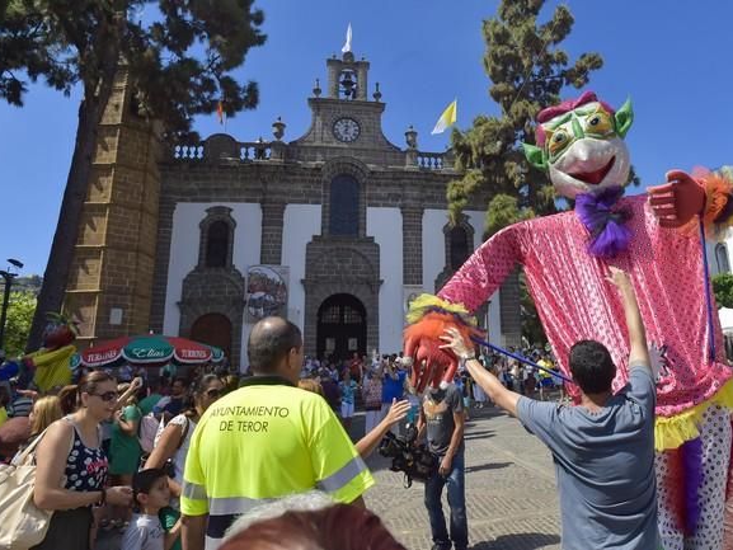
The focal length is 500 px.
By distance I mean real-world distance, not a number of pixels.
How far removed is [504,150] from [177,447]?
595 inches

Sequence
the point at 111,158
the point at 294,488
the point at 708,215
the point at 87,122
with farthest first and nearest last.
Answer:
the point at 111,158 → the point at 87,122 → the point at 708,215 → the point at 294,488

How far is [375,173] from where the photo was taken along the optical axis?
18294 millimetres

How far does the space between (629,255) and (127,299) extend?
15706 millimetres

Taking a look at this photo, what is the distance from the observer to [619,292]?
2.35 metres

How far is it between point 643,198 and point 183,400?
4449 mm

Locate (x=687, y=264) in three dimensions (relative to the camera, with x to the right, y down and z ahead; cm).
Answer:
(161, -5, 248)

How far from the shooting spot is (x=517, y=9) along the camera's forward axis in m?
17.2

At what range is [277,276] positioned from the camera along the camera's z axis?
1719 centimetres

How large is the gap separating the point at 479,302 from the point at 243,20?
48.8ft

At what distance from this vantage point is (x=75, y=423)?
8.93 feet

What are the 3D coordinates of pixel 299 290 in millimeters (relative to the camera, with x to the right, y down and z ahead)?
(-2309, 524, 17315)

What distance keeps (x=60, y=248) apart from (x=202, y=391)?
10.4m

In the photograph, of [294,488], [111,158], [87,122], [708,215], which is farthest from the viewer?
[111,158]

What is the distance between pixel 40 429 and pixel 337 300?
14766 millimetres

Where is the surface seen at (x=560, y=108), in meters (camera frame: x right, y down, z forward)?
(1.16, -0.99, 2.97)

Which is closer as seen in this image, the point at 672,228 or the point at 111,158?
the point at 672,228

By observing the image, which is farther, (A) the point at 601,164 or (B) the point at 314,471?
(A) the point at 601,164

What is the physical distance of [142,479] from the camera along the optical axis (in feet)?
10.6

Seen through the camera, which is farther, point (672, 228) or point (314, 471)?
point (672, 228)

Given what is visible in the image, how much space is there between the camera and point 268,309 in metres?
16.9

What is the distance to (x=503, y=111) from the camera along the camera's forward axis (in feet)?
56.0

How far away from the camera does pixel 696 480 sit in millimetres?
2222
